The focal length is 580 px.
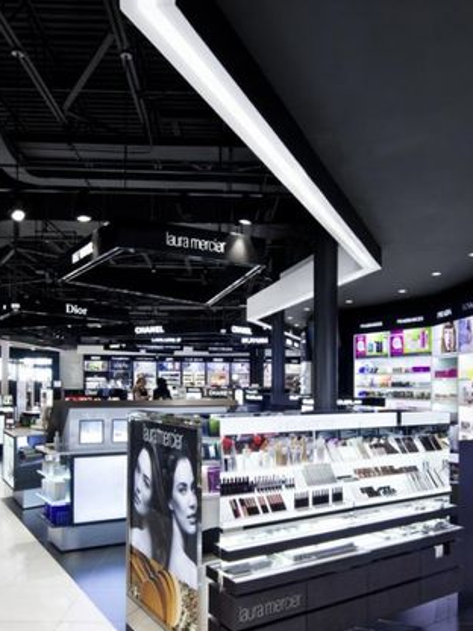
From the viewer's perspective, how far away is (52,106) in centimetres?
486

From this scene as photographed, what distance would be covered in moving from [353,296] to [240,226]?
13.7ft

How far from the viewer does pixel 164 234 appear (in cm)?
520

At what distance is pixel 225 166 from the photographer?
6309mm

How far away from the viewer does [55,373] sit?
2905cm

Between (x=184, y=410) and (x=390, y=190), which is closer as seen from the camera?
(x=390, y=190)

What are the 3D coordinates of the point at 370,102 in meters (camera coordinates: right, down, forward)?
(0.79, -1.26, 3.43)

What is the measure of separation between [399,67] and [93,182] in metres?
4.38

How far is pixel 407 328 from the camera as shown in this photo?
11720 millimetres

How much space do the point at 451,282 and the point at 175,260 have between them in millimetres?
5157

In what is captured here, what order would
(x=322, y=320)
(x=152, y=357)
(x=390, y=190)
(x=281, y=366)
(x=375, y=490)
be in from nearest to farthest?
(x=375, y=490) < (x=390, y=190) < (x=322, y=320) < (x=281, y=366) < (x=152, y=357)

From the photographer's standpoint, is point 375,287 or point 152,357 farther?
point 152,357

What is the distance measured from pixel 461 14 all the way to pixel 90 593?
14.7 feet

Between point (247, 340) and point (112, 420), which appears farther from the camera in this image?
point (247, 340)

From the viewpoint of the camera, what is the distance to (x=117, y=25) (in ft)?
12.2

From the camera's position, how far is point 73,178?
6.55 m

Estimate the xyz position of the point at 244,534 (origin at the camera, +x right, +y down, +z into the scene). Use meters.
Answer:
(0.05, 1.21, 3.15)

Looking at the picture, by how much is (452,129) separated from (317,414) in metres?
2.04

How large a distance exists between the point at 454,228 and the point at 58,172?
4.37 m

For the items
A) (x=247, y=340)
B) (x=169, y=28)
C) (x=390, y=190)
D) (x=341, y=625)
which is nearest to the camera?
(x=169, y=28)

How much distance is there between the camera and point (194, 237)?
5470 mm

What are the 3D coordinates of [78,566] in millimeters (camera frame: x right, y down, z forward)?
(-1410, 2238, 5134)

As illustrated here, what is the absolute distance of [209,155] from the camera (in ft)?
19.6
